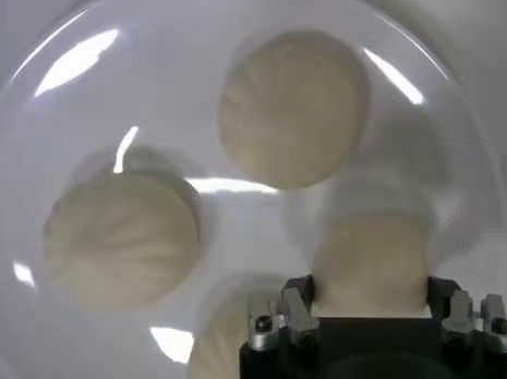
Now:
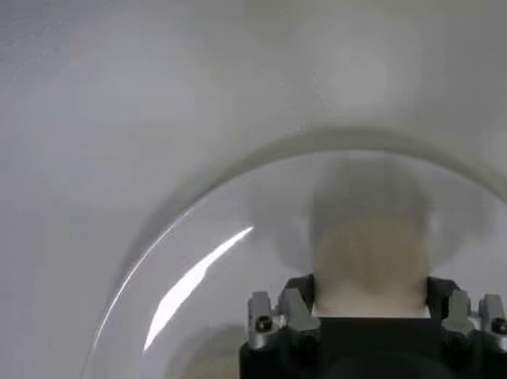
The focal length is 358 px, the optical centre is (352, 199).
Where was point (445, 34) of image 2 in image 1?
out of view
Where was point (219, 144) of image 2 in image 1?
out of view
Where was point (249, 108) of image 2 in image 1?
out of view
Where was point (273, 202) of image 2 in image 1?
[206, 23]
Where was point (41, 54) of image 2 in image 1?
out of view
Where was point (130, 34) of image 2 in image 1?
out of view
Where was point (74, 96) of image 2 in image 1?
out of view
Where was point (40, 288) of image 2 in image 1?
out of view
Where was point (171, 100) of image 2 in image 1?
out of view
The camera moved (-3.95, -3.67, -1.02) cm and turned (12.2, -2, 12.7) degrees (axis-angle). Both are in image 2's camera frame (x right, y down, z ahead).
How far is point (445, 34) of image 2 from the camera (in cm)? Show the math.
Match in image 1: out of view, so can't triangulate
Depth by eye ≈ 25.4 cm
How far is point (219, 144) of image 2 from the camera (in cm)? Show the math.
Match in image 1: out of view, so can't triangulate
Depth by eye ≈ 24.1 cm
